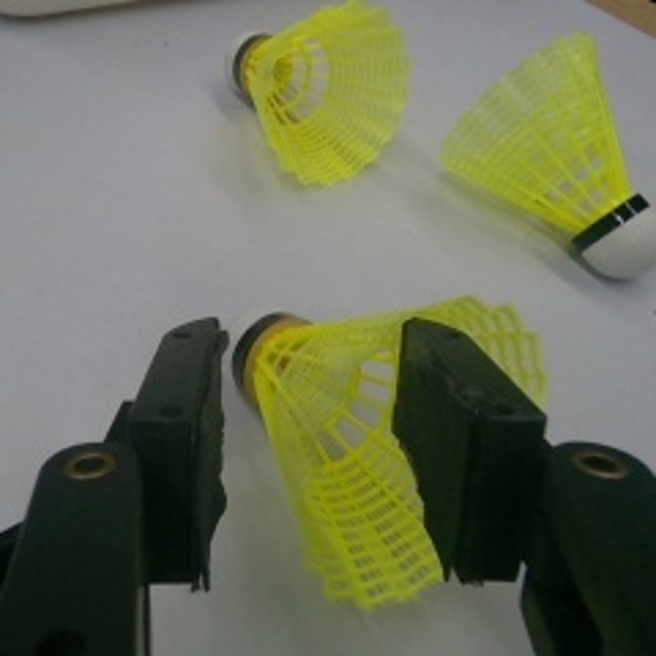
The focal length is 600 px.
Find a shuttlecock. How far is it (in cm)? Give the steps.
Location: (315, 75)
Opposite edges: (260, 118), (408, 69)
Size in the image = √((408 − 260)² + (118 − 69)²) = 156 px
Real size ≈ 6.0 cm
Depth = focal length × real size ÷ size in the image = 600 × 6.0 ÷ 156 = 23.1 cm
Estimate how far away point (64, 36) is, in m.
0.290
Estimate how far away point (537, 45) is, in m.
0.323
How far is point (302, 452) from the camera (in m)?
0.150
